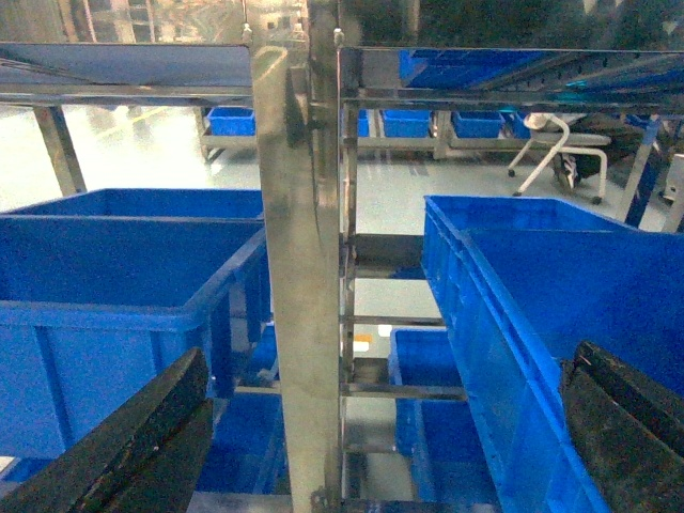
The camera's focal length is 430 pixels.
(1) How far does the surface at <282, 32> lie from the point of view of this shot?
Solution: 6.9 inches
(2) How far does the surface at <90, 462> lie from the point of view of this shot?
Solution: 2.7 inches
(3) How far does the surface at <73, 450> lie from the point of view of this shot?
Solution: 2.8 inches
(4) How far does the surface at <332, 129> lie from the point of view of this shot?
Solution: 7.8 inches
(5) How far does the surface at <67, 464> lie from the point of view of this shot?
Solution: 2.7 inches
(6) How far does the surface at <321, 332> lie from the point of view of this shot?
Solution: 9.9 inches
